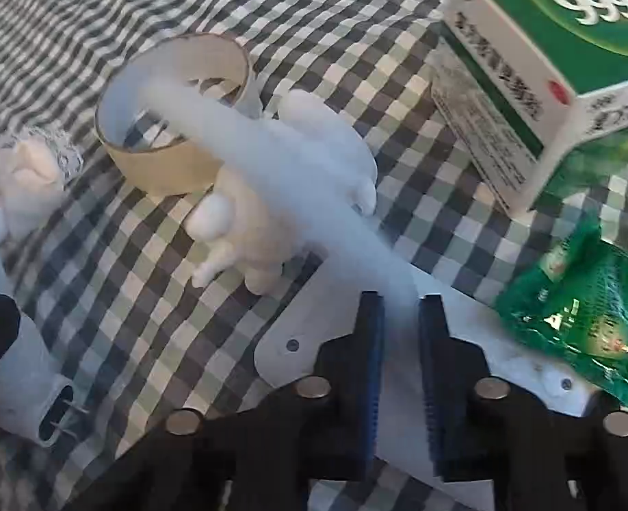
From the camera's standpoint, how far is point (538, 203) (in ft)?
0.51

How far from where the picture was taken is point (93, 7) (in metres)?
0.26

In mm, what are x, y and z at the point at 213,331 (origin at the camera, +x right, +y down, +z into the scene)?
(-39, 30, 158)

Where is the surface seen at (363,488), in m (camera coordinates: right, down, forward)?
(0.013, 0.080, 0.129)

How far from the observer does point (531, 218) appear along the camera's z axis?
0.16m

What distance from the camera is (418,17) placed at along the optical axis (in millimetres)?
207

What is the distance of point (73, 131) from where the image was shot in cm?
21.1

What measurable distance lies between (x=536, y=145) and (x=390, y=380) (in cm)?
9.0

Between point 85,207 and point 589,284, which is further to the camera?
point 85,207

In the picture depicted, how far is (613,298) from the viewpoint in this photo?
0.387 feet

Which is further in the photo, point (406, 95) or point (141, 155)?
point (406, 95)

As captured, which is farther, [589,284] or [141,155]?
[141,155]

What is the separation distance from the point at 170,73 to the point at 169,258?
10.7 cm

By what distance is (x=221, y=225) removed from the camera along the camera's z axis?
0.13 metres

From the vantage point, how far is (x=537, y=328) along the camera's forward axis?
0.12 metres

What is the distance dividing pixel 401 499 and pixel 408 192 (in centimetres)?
11.9

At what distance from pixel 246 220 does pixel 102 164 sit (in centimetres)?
11.6
